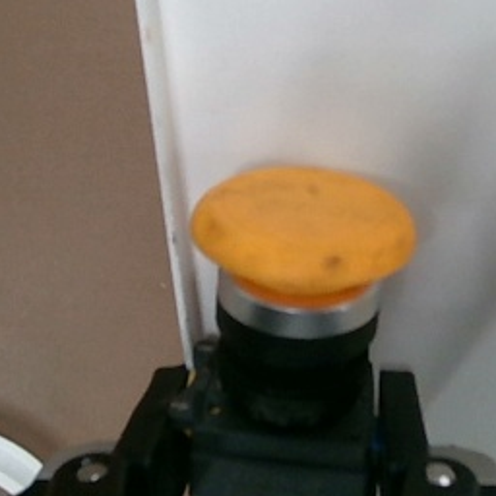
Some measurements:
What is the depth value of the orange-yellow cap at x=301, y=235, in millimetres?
roughly 132 mm
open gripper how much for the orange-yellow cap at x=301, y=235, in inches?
roughly 1.6 in
